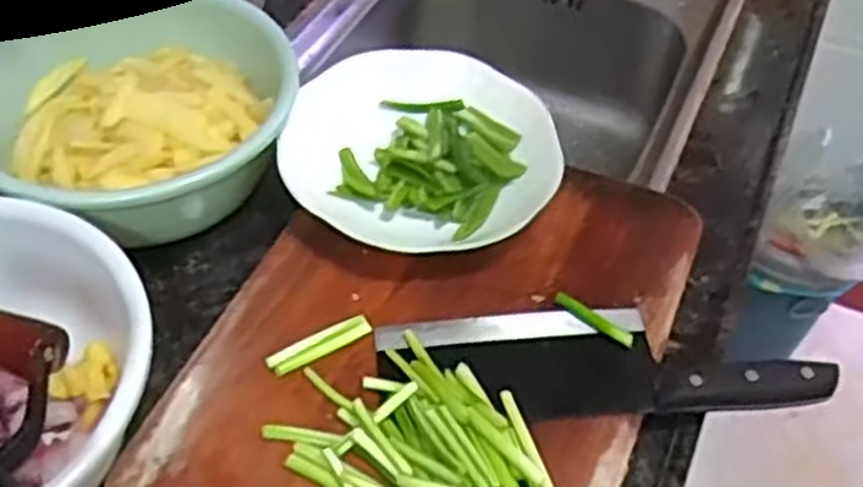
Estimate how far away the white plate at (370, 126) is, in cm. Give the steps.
Opposite edges: (275, 153), (563, 153)
Actual span across the view: about 22.4 cm
Apparent span = 563 - 275 = 288 px
Focal length: about 910 px
Depth = focal length * actual span / apparent span = 910 * 22.4 / 288 = 70.8 cm
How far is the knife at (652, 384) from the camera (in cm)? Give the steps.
Opposite edges: (480, 381), (833, 364)
Actual span across the view: about 23.5 cm
Apparent span = sqrt((833 - 480)^2 + (381 - 364)^2) = 353 px
Depth = focal length * actual span / apparent span = 910 * 23.5 / 353 = 60.6 cm
